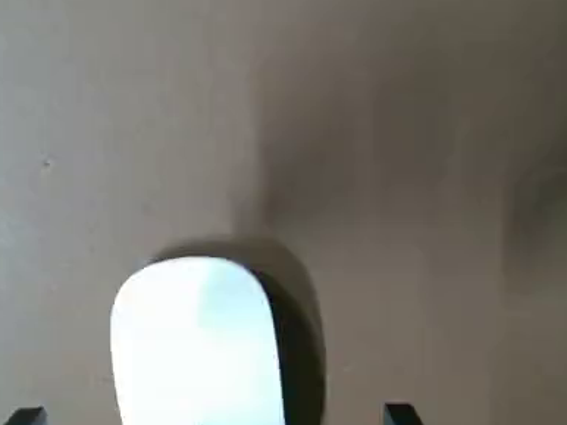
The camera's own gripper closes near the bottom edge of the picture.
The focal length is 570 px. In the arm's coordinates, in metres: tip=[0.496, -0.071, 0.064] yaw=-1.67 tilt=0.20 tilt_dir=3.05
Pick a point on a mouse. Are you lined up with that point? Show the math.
Mouse: pixel (193, 324)
Spot straight below the gripper: (227, 328)
Error right in the image ~ -0.011 m
Error up in the image ~ 0.002 m
Image right, in the arm's axes = (cos(yaw), sin(yaw)) = (cos(-1.67), sin(-1.67)) = (-0.099, -0.995)
Image up, in the arm's axes = (-sin(yaw), cos(yaw)) = (0.995, -0.099)
Move = error right * image right + error up * image up = -0.011 * (-0.099, -0.995) + 0.002 * (0.995, -0.099) = (0.003, 0.011) m
Goal = tip + move = (0.496, -0.071) + (0.003, 0.011) = (0.499, -0.060) m
Distance to move = sqrt(0.003**2 + 0.011**2) = 0.011 m
Lined up (within 0.02 m)? 0.011 < 0.02, so yes
